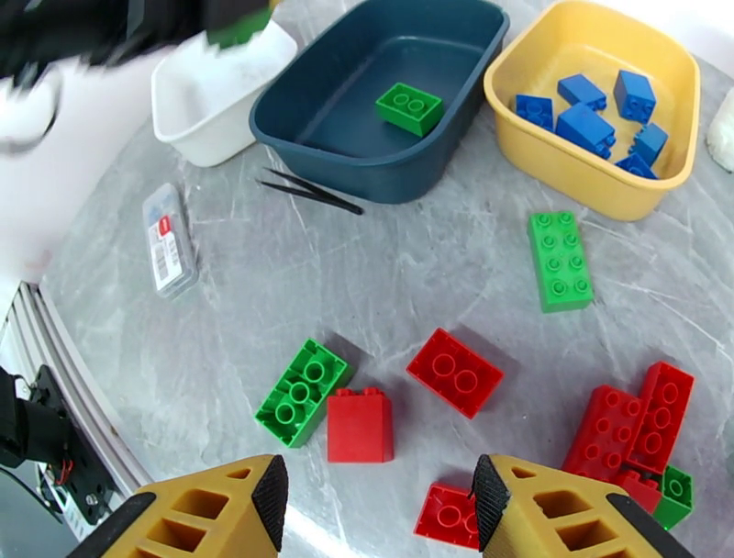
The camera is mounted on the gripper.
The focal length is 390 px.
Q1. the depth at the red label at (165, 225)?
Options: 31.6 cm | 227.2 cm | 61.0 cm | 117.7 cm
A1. 31.6 cm

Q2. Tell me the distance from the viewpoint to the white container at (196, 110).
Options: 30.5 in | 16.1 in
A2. 16.1 in

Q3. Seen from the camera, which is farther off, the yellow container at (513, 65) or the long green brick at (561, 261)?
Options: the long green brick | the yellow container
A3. the yellow container

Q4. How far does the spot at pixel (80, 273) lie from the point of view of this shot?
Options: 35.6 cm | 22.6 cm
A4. 35.6 cm

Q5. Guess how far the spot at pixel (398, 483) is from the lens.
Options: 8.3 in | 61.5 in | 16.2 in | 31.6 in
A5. 8.3 in

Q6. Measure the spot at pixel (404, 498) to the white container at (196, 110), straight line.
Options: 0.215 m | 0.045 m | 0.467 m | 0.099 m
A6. 0.467 m

